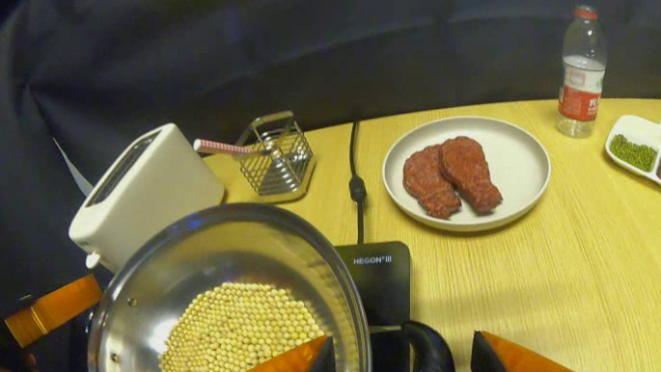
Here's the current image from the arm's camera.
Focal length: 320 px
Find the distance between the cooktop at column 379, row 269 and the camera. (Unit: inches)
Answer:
9.1 in.
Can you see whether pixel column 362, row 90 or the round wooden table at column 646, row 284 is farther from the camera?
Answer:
Pixel column 362, row 90.
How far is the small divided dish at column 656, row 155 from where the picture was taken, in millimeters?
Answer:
233 mm.
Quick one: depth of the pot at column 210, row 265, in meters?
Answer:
0.269 m.
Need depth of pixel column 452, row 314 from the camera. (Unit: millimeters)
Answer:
235 mm.
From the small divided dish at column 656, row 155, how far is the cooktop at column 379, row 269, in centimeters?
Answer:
41.0 cm.
